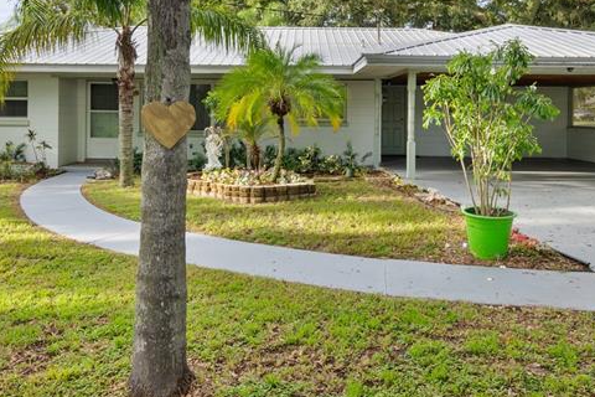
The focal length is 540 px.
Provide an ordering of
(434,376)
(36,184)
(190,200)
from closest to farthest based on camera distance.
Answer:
(434,376)
(190,200)
(36,184)

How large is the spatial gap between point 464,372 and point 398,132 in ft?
45.8

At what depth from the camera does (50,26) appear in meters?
10.1

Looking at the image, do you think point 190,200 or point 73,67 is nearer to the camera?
point 190,200

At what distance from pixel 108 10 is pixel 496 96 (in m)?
7.00

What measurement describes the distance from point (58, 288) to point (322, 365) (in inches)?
109

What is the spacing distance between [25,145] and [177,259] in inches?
474

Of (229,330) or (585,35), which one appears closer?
(229,330)

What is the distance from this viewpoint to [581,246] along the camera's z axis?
658 cm

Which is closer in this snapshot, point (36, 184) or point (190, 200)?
point (190, 200)

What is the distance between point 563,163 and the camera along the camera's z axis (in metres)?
15.9

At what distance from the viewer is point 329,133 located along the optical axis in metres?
13.6

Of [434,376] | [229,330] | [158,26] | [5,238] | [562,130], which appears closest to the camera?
[158,26]

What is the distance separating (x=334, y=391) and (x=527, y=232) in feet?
16.0

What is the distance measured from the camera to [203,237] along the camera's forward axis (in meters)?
6.87

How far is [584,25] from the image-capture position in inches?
950

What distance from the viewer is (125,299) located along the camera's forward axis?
4730 mm

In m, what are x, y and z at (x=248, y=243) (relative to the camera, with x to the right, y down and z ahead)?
(-0.59, 0.49, 6.60)

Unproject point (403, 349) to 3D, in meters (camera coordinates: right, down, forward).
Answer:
(0.71, 0.97, 3.83)

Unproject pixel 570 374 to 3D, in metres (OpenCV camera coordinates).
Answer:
(1.66, 1.03, 3.49)

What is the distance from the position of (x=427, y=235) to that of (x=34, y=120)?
10.5 metres

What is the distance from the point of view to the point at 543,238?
689 centimetres

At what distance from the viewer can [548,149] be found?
57.0 feet
